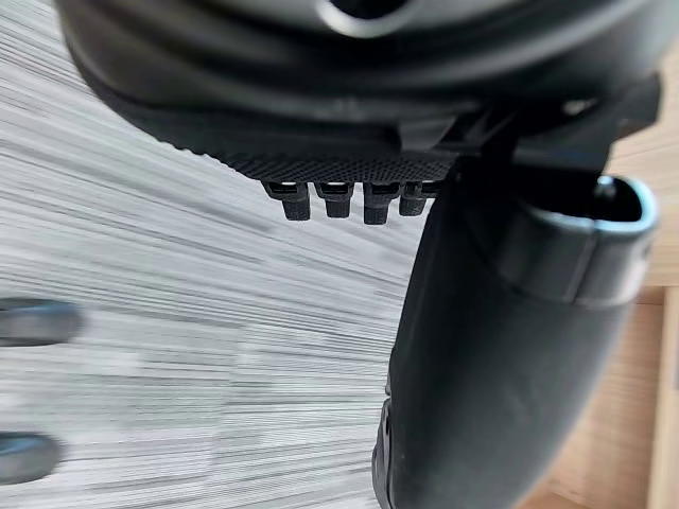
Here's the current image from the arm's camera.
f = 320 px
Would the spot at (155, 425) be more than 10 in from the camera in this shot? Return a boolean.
true
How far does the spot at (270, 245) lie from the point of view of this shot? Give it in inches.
27 in.
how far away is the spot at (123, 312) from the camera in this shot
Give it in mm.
Roughly 525 mm.
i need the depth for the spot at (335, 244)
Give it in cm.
Roughly 82 cm.
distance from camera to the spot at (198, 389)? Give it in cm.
Roughly 61 cm.
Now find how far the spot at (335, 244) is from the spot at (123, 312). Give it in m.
Looks like 0.46 m.
